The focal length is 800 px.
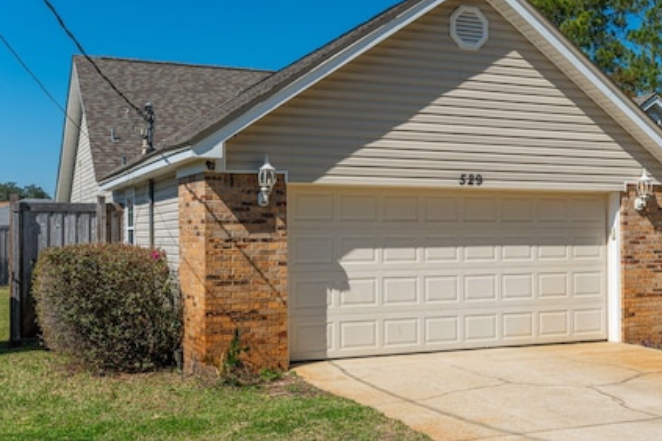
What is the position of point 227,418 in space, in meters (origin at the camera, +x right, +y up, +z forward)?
(-0.94, -1.81, 7.36)

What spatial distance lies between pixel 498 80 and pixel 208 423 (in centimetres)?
604

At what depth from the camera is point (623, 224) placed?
11322 mm

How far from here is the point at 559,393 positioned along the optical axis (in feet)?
26.7

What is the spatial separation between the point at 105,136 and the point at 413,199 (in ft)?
31.6

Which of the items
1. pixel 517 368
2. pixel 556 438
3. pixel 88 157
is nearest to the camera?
pixel 556 438

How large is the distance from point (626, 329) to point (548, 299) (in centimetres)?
124

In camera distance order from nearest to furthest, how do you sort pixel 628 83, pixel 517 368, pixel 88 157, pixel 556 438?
1. pixel 556 438
2. pixel 517 368
3. pixel 88 157
4. pixel 628 83

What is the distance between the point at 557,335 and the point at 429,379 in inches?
129

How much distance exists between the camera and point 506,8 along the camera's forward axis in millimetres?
10365

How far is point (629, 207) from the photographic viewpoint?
11.3m

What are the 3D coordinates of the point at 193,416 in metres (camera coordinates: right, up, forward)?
(-1.26, -1.81, 7.46)

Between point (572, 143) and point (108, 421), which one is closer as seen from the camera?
point (108, 421)

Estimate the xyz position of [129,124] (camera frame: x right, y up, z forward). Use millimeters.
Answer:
(-4557, 2180, 18548)

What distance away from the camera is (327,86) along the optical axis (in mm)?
9799

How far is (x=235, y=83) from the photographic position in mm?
20779

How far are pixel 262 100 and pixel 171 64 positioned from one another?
13042 mm

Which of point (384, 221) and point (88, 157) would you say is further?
point (88, 157)

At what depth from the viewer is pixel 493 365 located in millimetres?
9791

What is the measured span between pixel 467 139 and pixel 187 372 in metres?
4.64

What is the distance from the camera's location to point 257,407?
25.5 feet

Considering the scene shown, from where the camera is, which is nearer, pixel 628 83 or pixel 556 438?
pixel 556 438

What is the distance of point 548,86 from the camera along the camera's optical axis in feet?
35.6
